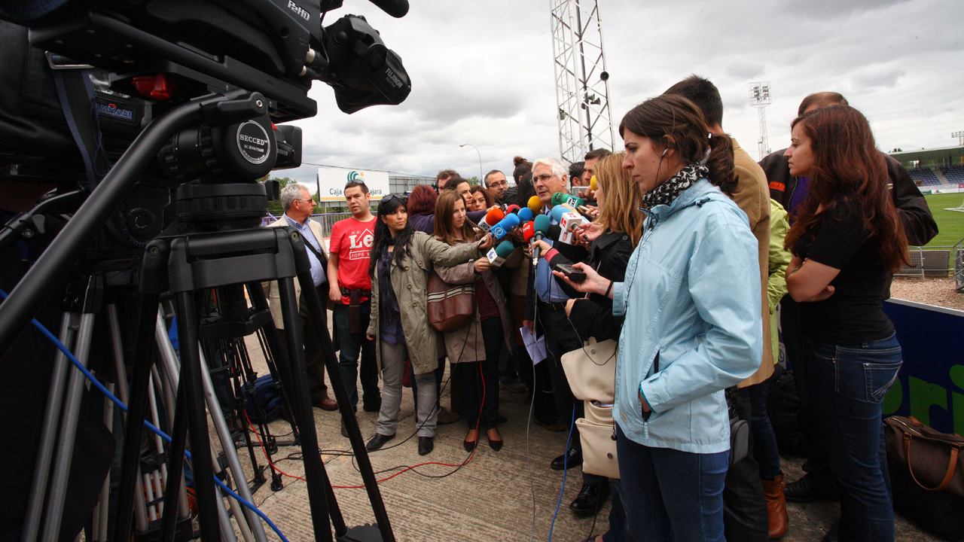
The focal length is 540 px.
the woman holding microphone seen at [406, 315] span (cm) = 139
nearer of the woman holding microphone seen at [406, 315] and the brown ankle boot = brown ankle boot
farther one between the woman with long red hair seen at [847, 306] and the patterned black and white scarf = woman with long red hair
